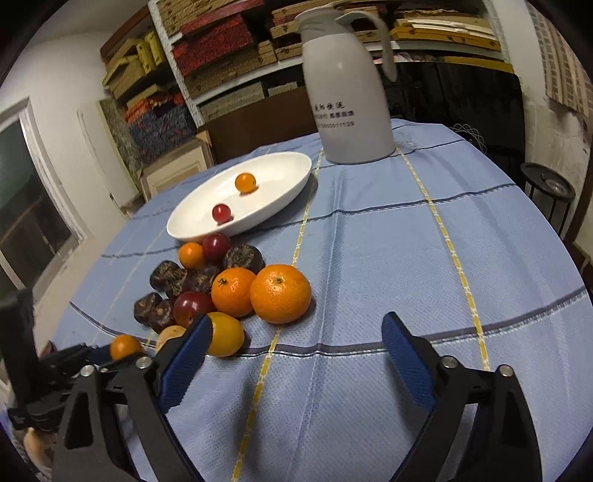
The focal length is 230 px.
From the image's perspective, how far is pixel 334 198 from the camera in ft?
0.973

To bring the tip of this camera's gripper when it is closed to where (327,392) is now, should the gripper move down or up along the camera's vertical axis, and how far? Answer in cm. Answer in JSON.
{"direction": "down", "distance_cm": 5.3}

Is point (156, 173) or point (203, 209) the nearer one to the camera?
point (203, 209)

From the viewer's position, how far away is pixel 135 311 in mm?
217

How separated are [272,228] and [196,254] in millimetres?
100

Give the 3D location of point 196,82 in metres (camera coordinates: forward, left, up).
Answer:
(0.905, 0.556, 0.940)

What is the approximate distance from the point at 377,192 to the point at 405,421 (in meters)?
0.258

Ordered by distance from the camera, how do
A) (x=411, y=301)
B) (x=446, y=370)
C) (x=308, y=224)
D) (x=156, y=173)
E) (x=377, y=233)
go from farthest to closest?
1. (x=156, y=173)
2. (x=308, y=224)
3. (x=377, y=233)
4. (x=411, y=301)
5. (x=446, y=370)

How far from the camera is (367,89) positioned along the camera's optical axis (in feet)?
0.923

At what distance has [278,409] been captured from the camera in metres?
0.125

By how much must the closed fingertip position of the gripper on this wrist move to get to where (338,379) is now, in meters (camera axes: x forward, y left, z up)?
(0.001, -0.025, -0.045)

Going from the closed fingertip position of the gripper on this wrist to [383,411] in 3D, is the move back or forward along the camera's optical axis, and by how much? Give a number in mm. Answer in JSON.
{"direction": "back", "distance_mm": 25}

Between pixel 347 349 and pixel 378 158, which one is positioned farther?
pixel 378 158

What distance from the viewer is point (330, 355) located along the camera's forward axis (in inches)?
5.71

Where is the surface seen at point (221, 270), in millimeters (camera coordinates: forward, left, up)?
(225, 78, -18)

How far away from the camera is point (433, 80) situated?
1486mm

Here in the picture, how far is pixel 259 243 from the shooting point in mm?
271

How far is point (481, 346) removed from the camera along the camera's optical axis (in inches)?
4.18

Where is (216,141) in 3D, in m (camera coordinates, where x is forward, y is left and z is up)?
(1.123, 0.461, 0.631)

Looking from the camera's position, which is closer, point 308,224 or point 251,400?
point 251,400

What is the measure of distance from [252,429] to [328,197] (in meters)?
0.278

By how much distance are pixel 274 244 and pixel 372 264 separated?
0.381 ft

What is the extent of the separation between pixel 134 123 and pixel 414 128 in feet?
5.639

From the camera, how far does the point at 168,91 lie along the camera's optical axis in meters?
1.244

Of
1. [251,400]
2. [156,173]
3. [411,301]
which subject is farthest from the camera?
[156,173]

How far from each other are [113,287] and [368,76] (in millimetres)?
570

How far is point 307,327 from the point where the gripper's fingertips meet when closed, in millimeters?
43
